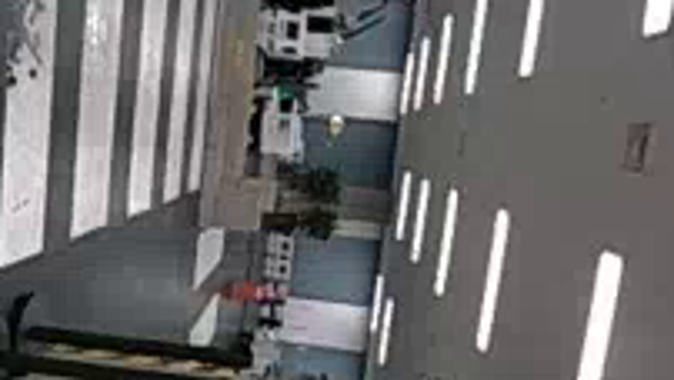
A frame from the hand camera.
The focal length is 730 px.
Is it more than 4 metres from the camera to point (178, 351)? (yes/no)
no
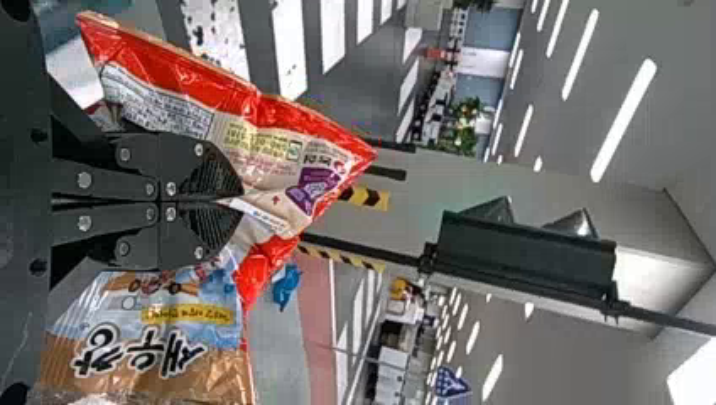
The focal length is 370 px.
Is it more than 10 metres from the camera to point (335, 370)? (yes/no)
no
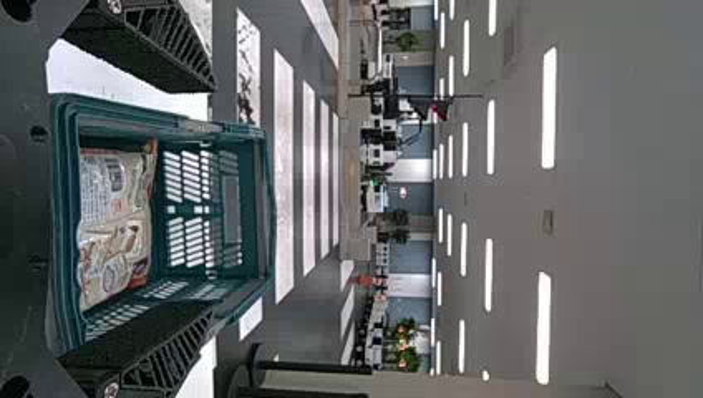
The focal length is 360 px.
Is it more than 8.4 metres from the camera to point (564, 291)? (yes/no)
no
